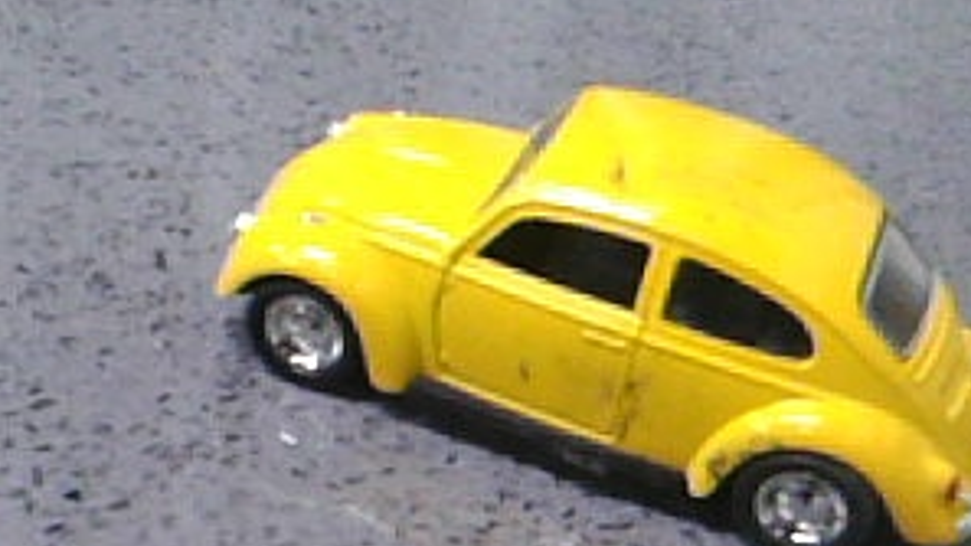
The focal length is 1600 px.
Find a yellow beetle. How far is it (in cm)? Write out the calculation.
Pixel: (645, 276)
Endpoints: (601, 444), (720, 115)
Size in the image = sqrt((720 - 601)**2 + (444 - 115)**2) = 350 px
Real size ~ 4.6 cm
Depth = focal length * real size / size in the image = 1600 * 4.6 / 350 = 21.0 cm
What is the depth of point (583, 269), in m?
0.200
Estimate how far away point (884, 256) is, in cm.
19.8
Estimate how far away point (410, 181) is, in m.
0.214
